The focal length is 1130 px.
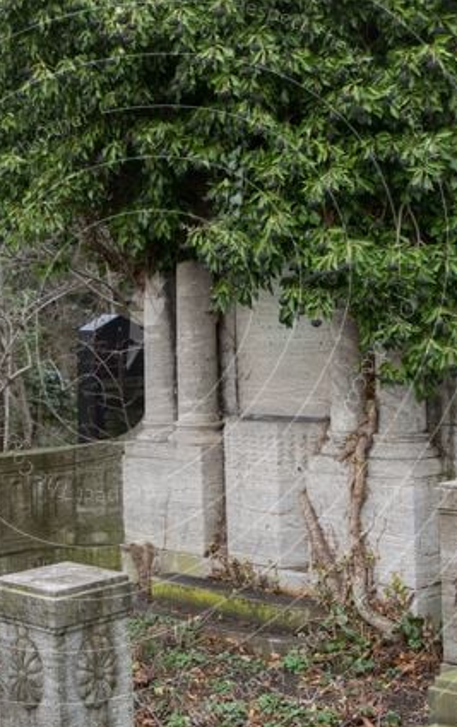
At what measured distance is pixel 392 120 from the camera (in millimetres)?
8265

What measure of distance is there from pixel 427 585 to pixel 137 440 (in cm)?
313

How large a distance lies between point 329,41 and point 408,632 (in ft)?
14.2

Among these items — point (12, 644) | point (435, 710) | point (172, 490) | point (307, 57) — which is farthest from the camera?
point (172, 490)

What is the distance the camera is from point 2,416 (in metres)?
13.8

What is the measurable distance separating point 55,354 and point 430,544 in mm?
7891

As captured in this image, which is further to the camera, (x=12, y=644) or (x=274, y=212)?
(x=274, y=212)

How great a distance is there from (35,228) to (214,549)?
3138 millimetres

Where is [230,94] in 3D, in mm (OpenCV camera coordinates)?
(9, -2017, 8491)

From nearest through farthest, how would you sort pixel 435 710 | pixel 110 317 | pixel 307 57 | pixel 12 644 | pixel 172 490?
pixel 12 644, pixel 435 710, pixel 307 57, pixel 172 490, pixel 110 317

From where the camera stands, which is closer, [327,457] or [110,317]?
[327,457]

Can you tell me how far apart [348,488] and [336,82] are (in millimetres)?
3047

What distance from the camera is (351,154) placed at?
327 inches

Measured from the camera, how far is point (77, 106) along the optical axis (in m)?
8.96

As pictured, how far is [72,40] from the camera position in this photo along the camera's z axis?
8.98 metres

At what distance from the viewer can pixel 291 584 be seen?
9144mm

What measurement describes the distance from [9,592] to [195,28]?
5201 mm

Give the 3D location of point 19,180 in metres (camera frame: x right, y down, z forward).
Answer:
(-1.82, -1.60, 9.74)

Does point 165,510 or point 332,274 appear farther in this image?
point 165,510

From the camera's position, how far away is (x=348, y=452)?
8778 mm

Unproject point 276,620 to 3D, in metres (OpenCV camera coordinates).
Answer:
(0.36, 1.97, 8.72)

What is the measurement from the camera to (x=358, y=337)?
8.78 metres

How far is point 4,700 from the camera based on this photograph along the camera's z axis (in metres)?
4.42
